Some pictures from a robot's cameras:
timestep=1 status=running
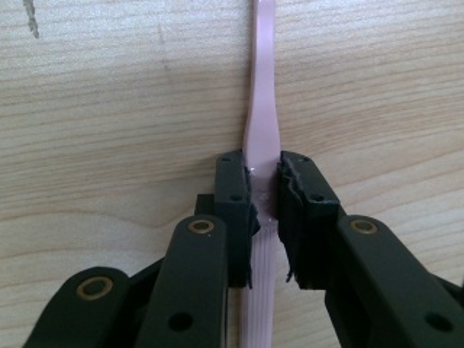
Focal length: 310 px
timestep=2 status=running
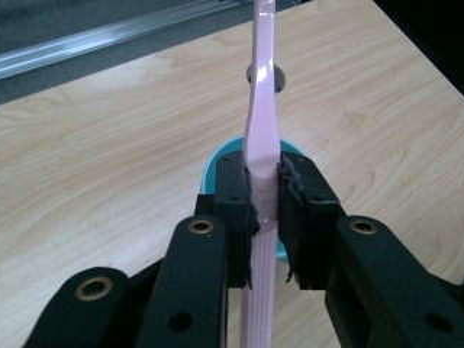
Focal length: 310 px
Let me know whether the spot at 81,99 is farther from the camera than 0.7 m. No.
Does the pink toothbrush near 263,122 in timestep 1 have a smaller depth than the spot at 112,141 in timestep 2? Yes.
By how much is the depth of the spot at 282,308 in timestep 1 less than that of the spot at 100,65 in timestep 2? 1.008 m.
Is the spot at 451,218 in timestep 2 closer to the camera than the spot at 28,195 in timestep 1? No.
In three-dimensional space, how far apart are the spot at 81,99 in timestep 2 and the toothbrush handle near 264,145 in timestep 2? About 0.286 m.
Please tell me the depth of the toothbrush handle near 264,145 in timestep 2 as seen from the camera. About 0.101 m.
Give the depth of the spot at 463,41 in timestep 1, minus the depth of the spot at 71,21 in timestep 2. -1.058 m.
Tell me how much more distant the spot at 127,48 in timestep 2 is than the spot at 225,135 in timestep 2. About 0.841 m.
